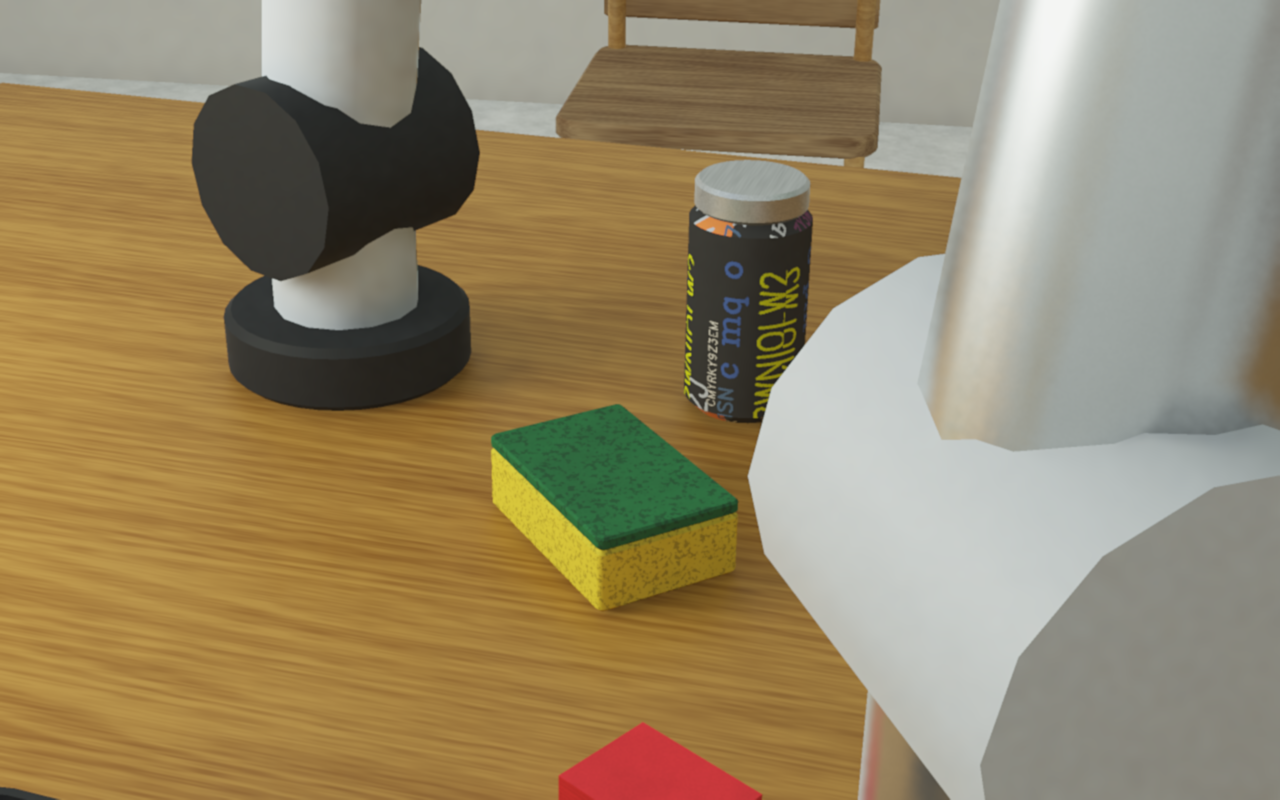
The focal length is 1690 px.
The depth of the sponge near (614, 505) is 710 mm.
The z-distance from the camera to pixel (1255, 444) is 319 mm.
The distance from the camera to the jar near (745, 285) is 817 mm.
Along the camera's viewing axis, pixel (425, 317) is 884 mm out.
Comparing how far pixel (1061, 752) and pixel (775, 373) are from the camera, the nearer is pixel (1061, 752).
The distance from the sponge near (614, 505) to pixel (425, 317) is 219 mm.
